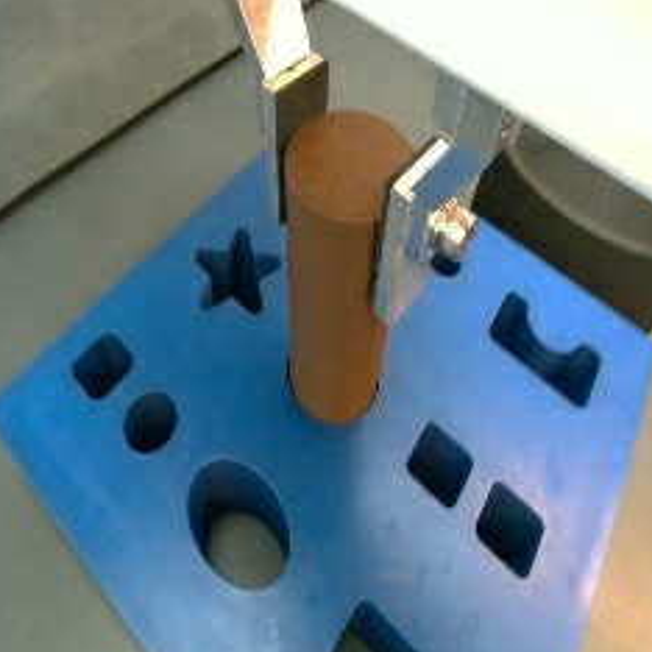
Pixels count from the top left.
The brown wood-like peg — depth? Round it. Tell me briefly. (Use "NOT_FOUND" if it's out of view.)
14 centimetres.

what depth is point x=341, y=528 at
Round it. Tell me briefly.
17 centimetres.

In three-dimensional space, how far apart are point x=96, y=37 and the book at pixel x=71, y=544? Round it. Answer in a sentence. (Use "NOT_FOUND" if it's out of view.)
NOT_FOUND

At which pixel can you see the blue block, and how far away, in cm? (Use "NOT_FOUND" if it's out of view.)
x=606, y=447, 20 centimetres

